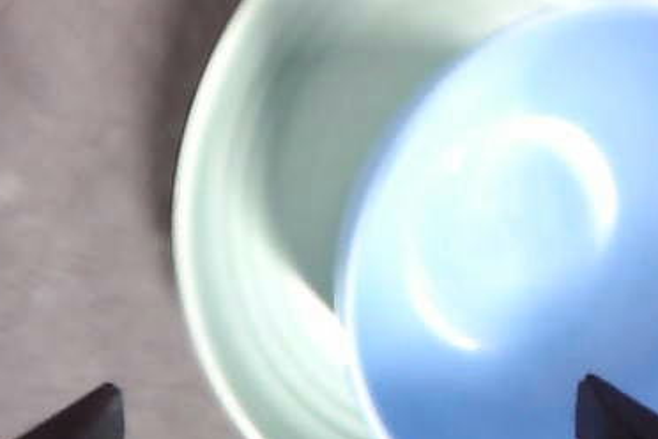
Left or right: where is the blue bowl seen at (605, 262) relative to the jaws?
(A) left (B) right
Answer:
B
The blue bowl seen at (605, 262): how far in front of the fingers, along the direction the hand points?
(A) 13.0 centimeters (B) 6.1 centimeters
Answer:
A
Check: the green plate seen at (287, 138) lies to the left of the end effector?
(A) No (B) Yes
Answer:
B
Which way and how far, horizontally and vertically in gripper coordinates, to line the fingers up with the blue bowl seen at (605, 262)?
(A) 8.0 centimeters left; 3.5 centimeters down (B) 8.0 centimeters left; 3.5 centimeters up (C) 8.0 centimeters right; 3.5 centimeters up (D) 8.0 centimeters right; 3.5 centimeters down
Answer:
D
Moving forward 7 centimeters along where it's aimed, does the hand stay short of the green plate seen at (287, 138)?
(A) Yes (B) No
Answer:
A
